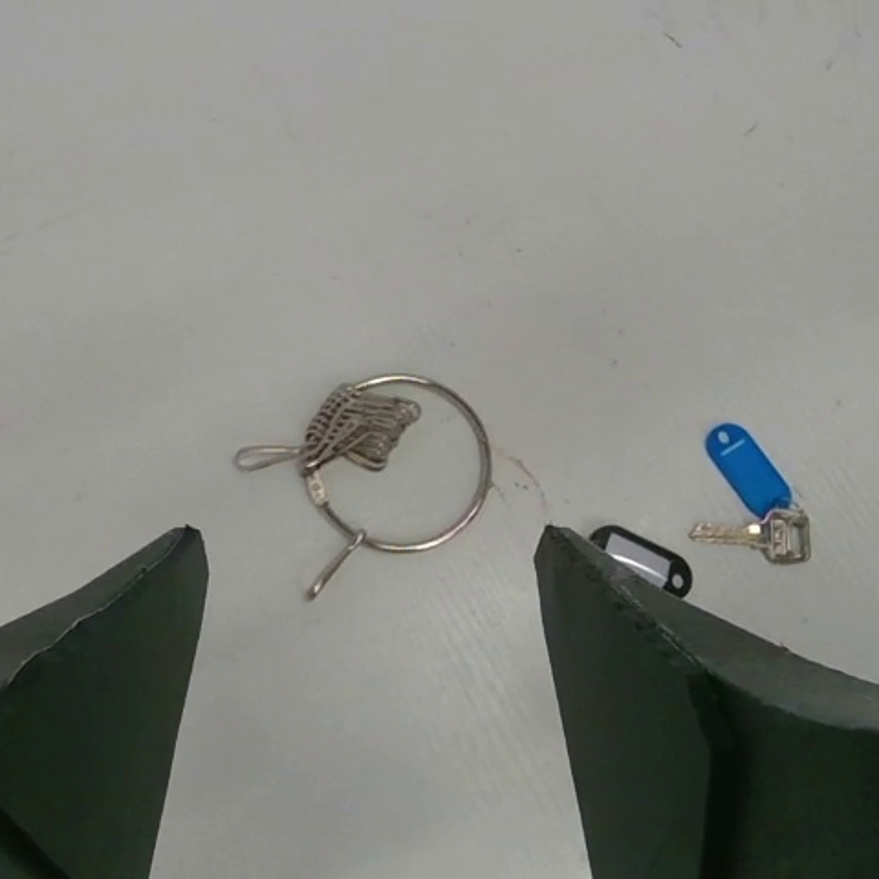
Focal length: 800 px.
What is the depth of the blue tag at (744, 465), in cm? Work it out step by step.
Physical size ≈ 4.5 cm
Opposite edges: (715, 427), (776, 507)
Apparent size = sqrt((776 - 715)^2 + (507 - 427)^2) = 101 px
Depth = focal length * physical size / apparent size = 800 * 4.5 / 101 = 35.6 cm
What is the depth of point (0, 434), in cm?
36.0
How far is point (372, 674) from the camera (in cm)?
33.3
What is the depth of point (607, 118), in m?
0.42
